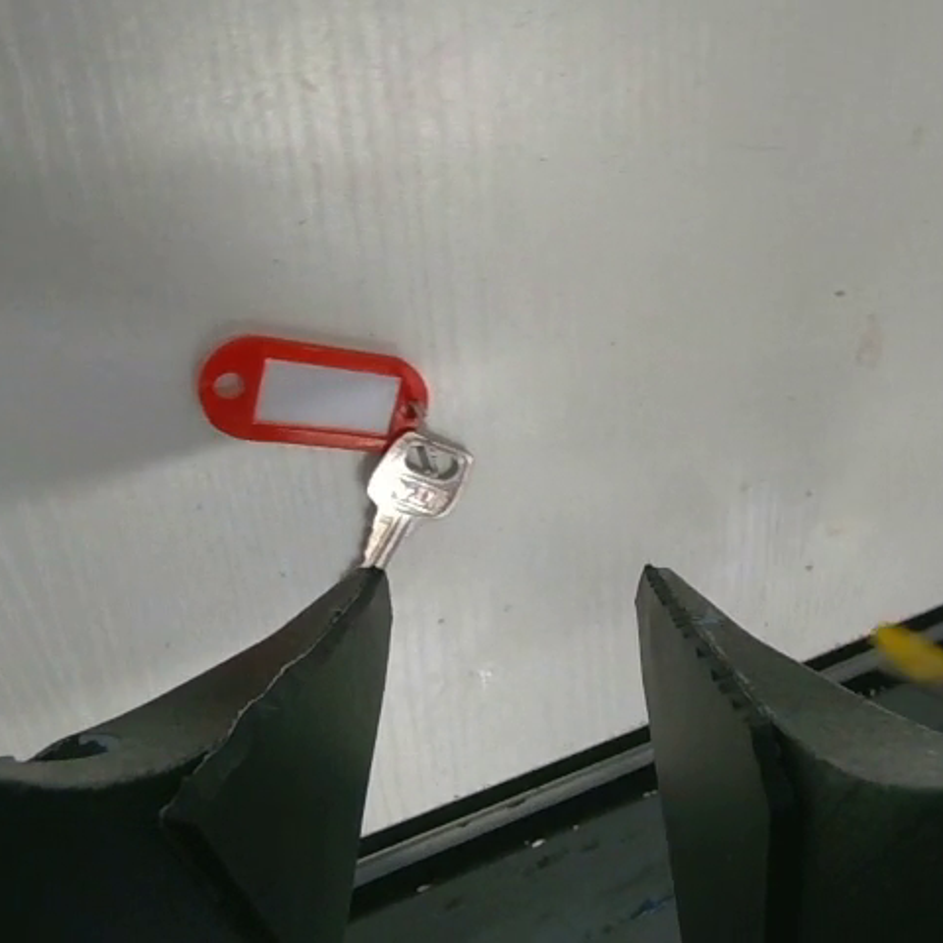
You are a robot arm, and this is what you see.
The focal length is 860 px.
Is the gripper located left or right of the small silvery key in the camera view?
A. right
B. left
A

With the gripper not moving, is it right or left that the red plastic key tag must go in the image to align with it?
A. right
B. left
A

